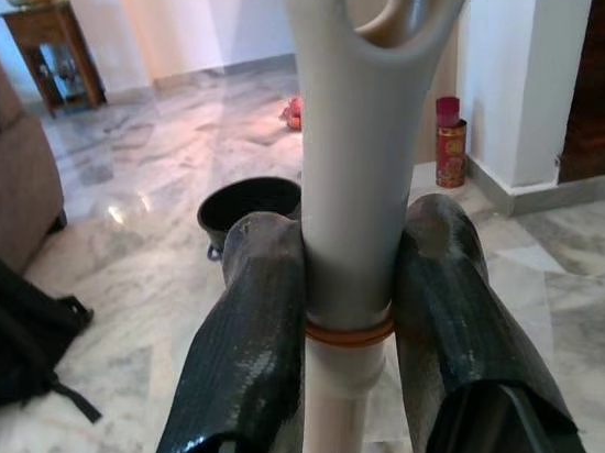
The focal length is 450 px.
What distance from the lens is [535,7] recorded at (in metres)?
1.047

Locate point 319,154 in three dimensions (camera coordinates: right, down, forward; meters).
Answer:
(0.003, -0.012, 0.075)

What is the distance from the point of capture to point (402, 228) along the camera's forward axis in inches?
3.47

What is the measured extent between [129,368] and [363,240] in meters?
1.243

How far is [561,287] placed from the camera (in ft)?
3.713

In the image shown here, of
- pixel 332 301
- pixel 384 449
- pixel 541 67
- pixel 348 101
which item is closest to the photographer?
pixel 348 101

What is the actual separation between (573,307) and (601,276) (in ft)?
0.488

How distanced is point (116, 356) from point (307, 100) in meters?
1.305

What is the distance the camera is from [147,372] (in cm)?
115.8

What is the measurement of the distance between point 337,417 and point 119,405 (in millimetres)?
1138

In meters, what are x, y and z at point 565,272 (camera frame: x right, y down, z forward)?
(0.701, 0.121, 1.172)

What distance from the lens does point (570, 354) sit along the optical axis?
3.196 feet

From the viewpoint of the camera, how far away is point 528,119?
3.970 feet

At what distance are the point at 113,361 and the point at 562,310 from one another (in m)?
1.148

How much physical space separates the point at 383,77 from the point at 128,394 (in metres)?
1.217

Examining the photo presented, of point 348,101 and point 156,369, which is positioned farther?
point 156,369

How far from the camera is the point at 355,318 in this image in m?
0.091

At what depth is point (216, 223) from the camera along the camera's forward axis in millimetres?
1274

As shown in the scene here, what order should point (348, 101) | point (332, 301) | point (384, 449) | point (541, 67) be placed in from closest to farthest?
1. point (348, 101)
2. point (332, 301)
3. point (384, 449)
4. point (541, 67)

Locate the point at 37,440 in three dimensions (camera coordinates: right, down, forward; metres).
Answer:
(-0.606, 0.490, 1.063)

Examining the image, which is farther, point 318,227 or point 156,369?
point 156,369

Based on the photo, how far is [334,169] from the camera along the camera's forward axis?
74mm

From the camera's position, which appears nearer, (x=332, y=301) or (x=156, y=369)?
(x=332, y=301)
